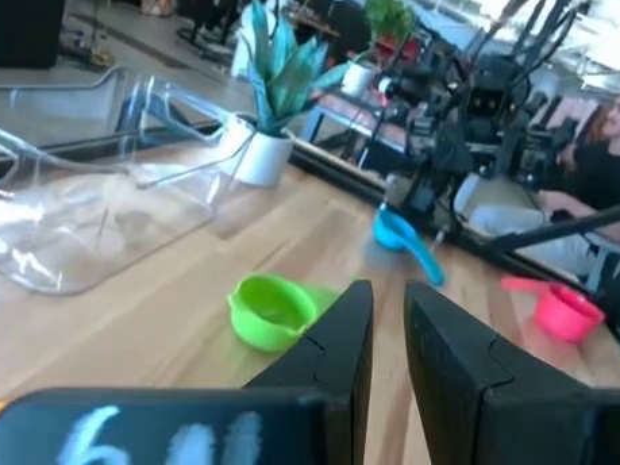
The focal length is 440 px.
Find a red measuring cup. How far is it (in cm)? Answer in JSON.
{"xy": [567, 315], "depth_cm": 57.5}
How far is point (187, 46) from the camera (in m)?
5.49
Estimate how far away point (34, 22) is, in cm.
287.6
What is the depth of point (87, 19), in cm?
443.7
